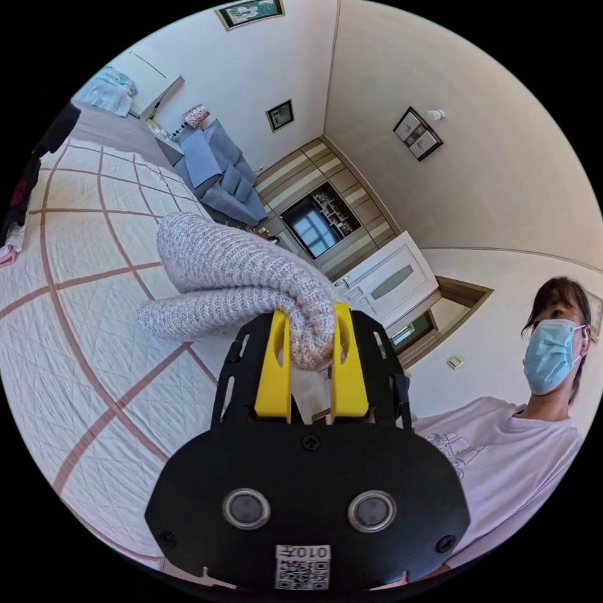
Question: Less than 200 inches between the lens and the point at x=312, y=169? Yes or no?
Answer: yes

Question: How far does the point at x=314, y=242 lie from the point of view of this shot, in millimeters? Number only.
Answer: 3919

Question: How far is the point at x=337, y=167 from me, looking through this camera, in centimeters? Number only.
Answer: 335.0

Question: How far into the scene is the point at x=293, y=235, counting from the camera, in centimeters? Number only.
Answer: 379.2

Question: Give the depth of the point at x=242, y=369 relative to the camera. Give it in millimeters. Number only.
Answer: 77

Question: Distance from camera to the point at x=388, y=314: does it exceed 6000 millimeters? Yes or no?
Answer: no

